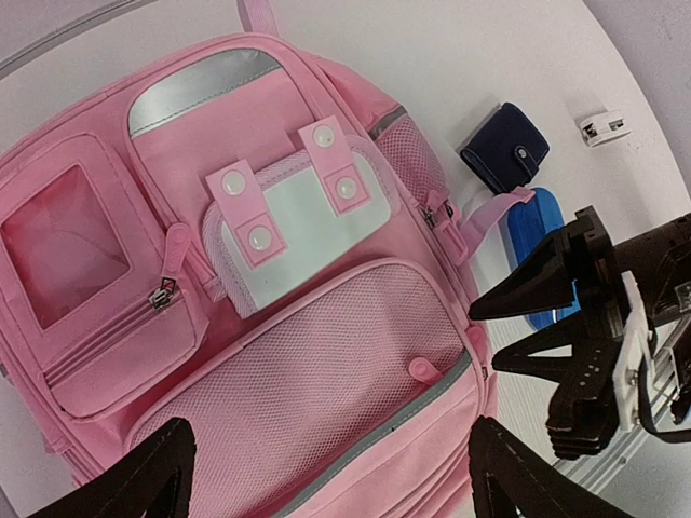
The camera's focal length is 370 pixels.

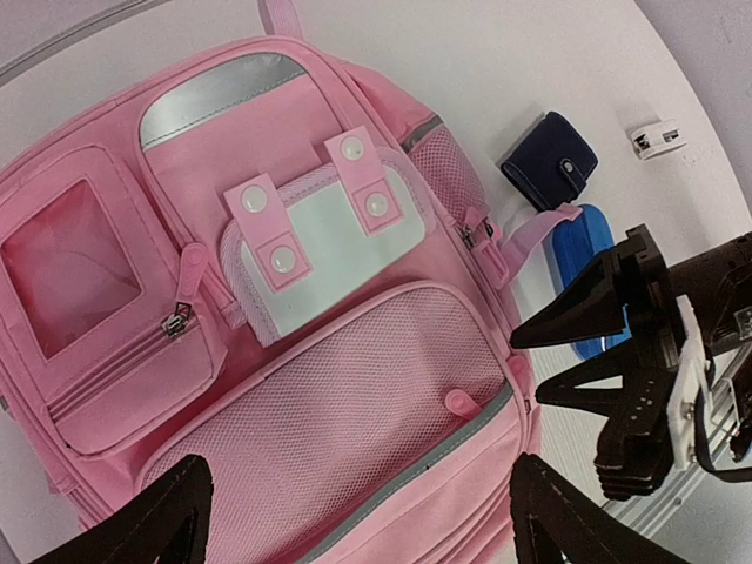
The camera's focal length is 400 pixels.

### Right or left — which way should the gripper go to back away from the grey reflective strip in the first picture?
right

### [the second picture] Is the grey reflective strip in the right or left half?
left

